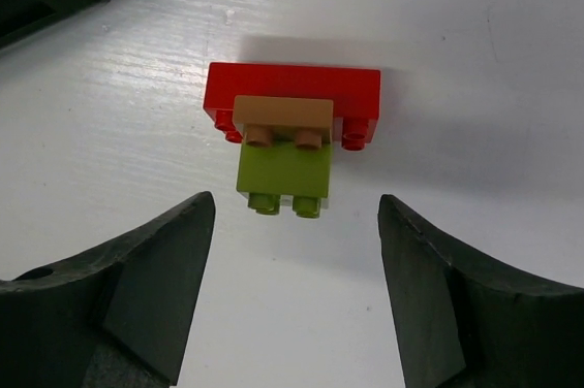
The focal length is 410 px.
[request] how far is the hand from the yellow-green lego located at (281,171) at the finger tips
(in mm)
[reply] 15 millimeters
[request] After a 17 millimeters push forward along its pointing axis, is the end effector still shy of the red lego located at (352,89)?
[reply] yes
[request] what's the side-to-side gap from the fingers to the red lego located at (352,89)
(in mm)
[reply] 21 millimeters right
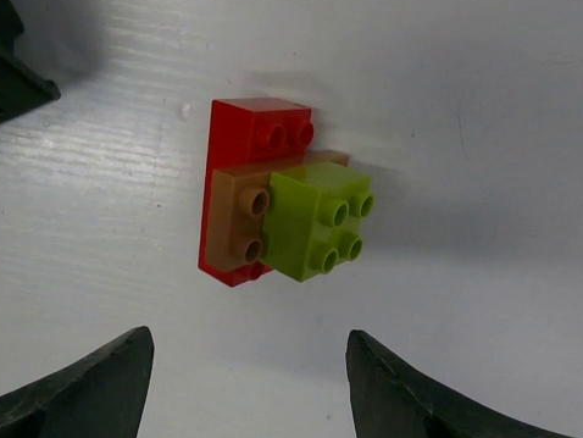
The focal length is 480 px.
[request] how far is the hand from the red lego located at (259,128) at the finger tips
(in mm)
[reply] 68 millimeters
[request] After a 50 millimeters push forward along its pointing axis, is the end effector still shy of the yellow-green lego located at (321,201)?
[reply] no
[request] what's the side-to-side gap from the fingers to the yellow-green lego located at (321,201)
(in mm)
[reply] 22 millimeters right
